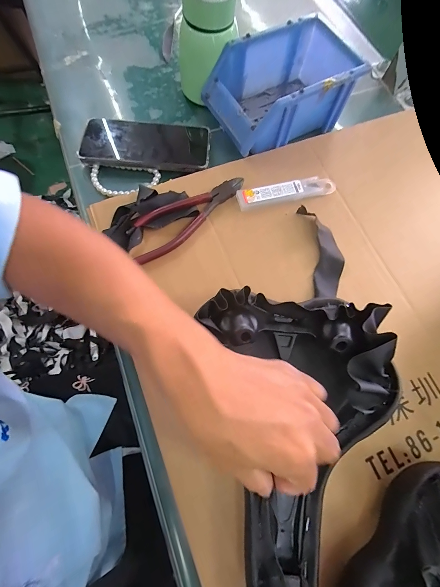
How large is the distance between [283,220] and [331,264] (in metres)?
0.077

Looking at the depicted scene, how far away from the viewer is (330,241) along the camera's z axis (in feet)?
0.989

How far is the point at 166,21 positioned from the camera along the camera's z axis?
46.9 centimetres

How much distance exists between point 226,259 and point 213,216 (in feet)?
0.183

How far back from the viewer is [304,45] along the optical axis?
0.375 m

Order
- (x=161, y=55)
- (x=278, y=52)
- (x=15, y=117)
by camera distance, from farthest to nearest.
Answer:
(x=15, y=117)
(x=161, y=55)
(x=278, y=52)

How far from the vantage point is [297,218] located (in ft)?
1.052

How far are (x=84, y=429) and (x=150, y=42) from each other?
2.017ft

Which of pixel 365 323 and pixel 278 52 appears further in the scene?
pixel 278 52

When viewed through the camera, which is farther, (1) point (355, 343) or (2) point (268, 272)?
(2) point (268, 272)

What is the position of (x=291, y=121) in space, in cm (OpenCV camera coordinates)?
(9.0, -21.5, 32.8)

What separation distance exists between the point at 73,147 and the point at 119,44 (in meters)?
0.252

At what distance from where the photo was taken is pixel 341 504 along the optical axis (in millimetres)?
235

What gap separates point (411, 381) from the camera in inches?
10.55

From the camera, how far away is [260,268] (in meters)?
0.303

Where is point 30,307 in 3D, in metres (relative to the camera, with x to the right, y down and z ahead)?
(-0.668, 0.048, 0.923)

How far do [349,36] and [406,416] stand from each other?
0.621 meters

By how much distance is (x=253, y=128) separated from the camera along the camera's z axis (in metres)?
0.323

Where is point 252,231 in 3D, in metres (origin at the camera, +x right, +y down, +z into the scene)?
(0.039, -0.075, 0.315)

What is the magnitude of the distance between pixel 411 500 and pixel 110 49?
0.704 meters

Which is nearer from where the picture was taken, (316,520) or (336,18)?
(316,520)

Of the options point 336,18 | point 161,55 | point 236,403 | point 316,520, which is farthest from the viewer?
point 336,18

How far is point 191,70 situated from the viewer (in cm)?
37.8
